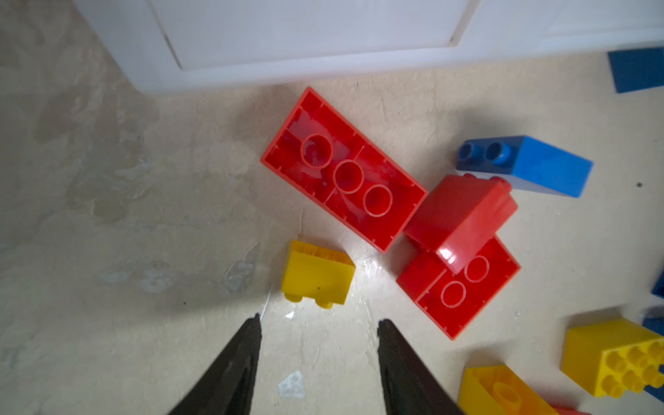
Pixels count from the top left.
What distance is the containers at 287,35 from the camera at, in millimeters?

Depth: 70 millimeters.

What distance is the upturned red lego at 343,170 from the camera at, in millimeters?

Depth: 100 millimeters.

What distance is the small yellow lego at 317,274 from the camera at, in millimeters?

Depth: 108 millimeters.

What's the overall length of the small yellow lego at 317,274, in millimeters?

around 32 millimeters

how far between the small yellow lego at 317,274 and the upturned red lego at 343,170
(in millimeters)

Approximately 46 millimeters.

